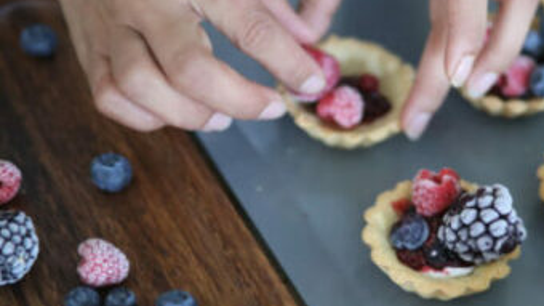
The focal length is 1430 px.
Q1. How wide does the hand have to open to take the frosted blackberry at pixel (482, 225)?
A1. About 1.0 inches, judging by the image.

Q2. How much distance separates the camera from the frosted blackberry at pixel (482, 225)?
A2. Looks like 19.8 inches.

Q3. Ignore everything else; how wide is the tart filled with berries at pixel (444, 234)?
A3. 2.3 inches

